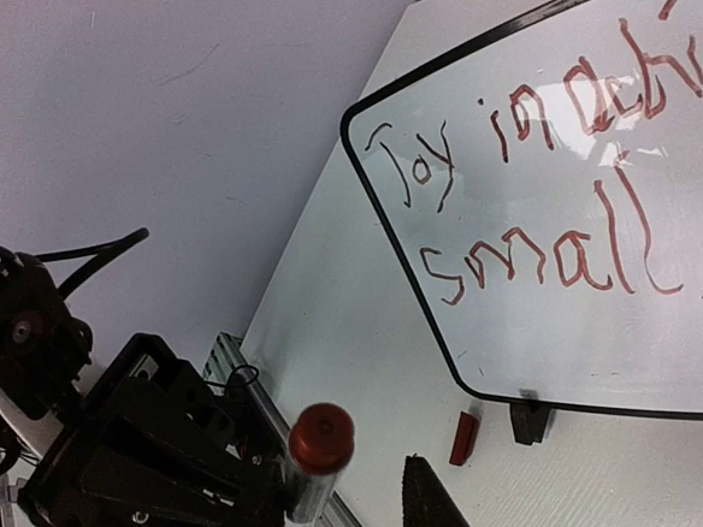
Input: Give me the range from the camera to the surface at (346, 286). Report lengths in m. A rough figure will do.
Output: 0.50 metres, roughly.
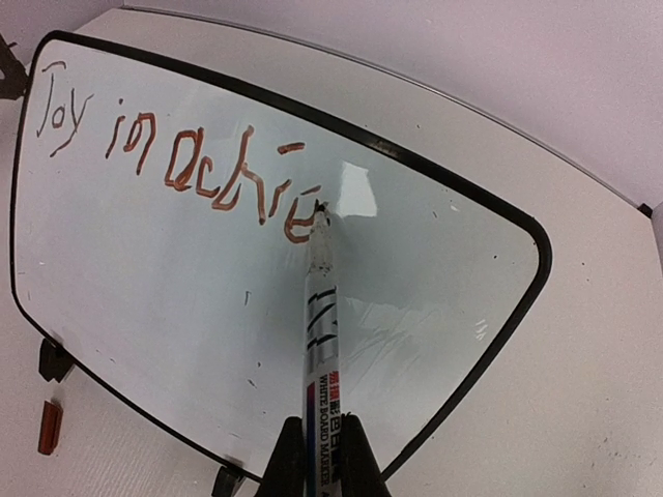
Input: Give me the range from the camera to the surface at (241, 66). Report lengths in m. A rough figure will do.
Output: 0.44 metres, roughly.
